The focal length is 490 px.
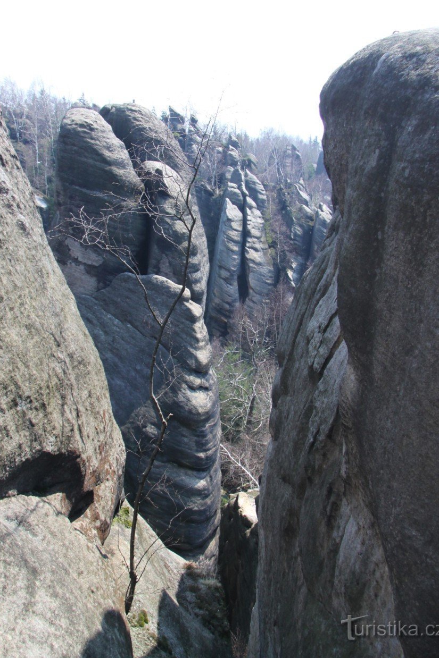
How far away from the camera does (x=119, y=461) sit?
807cm

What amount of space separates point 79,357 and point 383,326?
15.4ft

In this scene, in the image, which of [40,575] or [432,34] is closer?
[432,34]

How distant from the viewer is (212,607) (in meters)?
11.2

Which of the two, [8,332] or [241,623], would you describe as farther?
[241,623]

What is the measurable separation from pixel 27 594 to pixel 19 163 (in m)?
4.91

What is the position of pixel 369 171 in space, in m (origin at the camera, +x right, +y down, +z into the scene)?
(1.00, -1.06, 3.21)

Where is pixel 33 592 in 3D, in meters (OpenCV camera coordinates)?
(-1.55, 2.19, 4.16)

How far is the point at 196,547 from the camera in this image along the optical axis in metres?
13.6

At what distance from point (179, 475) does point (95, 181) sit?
879 cm

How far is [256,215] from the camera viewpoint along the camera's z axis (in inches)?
1539

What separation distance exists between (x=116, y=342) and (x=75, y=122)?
264 inches

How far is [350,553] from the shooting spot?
385cm

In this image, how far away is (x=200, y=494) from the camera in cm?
1356

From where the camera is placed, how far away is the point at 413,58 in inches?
119

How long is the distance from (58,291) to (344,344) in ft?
12.7

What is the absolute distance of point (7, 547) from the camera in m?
4.12

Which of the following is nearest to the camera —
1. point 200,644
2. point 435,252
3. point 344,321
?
point 435,252

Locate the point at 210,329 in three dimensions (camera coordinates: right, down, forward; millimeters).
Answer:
(-654, 14, 34806)

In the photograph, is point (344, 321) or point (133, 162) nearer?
point (344, 321)

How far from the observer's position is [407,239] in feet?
9.41

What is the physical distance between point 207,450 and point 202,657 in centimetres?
561

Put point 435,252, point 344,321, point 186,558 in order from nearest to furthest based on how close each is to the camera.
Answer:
point 435,252 < point 344,321 < point 186,558
